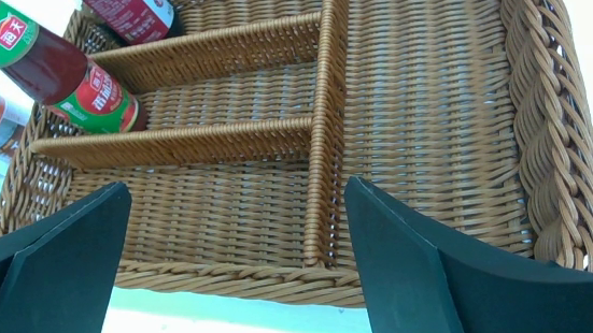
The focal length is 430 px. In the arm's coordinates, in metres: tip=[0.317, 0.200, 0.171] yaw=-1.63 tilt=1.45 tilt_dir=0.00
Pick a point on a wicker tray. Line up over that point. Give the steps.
Wicker tray: at (467, 119)
Going straight down, the gripper lands at: (318, 256)
Offset right in the picture ≈ 0.092 m
Offset up in the picture ≈ 0.088 m
Picture right, in the arm's axes = (cos(yaw), sin(yaw)) = (cos(-1.63), sin(-1.63)) = (-0.059, -0.998)
Picture up, in the arm's axes = (-sin(yaw), cos(yaw)) = (0.998, -0.059)
Move = offset right * picture right + offset up * picture up = 0.092 * (-0.059, -0.998) + 0.088 * (0.998, -0.059) = (0.082, -0.097) m
New position = tip + move = (0.317, 0.200) + (0.082, -0.097) = (0.399, 0.103) m
Length of the move = sqrt(0.082^2 + (-0.097)^2) = 0.127 m
Lined up to begin with (within 0.02 m)? 0.127 >= 0.02, so no
